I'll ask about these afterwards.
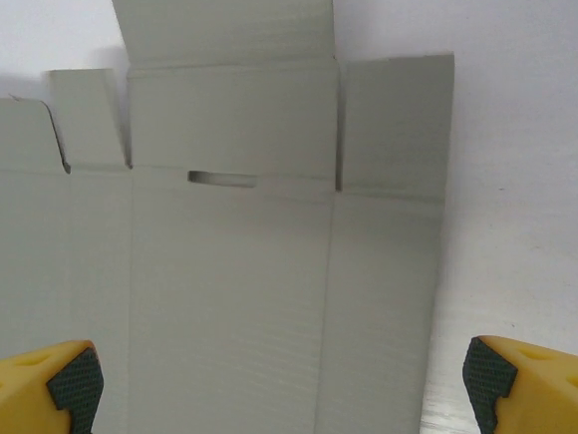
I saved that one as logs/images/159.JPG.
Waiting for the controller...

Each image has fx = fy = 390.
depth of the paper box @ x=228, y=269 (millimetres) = 176
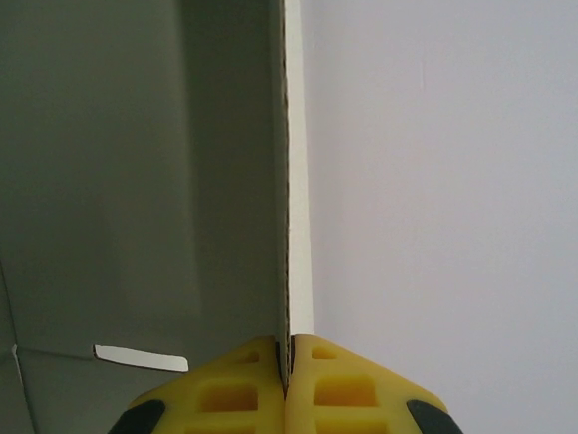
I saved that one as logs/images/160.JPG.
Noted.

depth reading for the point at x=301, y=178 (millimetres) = 451
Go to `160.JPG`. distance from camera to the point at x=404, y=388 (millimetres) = 68
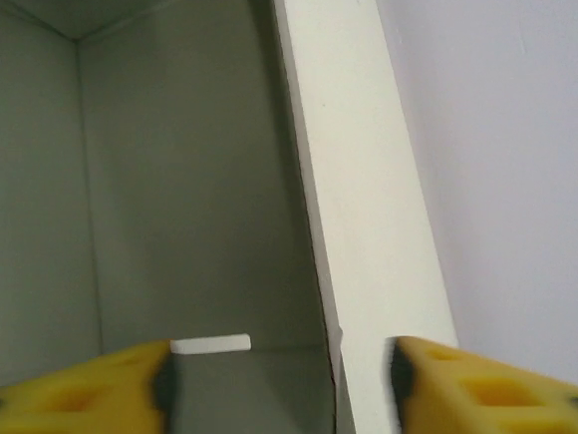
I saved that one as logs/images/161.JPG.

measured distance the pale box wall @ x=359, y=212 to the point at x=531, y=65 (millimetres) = 231
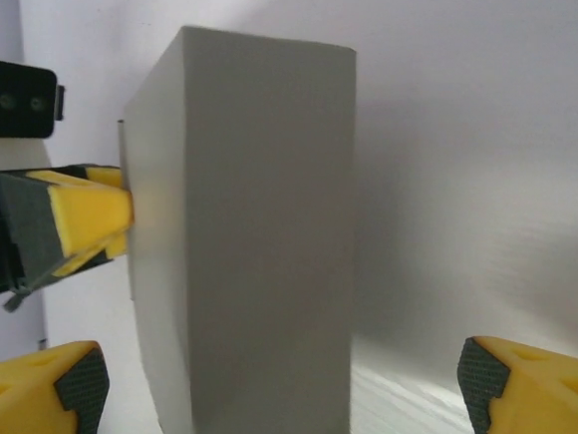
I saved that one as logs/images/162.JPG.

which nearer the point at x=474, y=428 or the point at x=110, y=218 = point at x=474, y=428
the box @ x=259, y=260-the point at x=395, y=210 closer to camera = box @ x=259, y=260
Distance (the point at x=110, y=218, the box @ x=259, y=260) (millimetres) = 131
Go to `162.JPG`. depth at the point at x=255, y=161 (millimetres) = 75
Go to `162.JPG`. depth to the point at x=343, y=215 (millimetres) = 84
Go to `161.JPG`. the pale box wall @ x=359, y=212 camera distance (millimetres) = 365
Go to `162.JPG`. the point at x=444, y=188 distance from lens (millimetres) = 117
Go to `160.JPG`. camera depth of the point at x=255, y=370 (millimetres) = 74
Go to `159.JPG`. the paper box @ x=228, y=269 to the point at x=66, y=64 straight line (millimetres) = 152
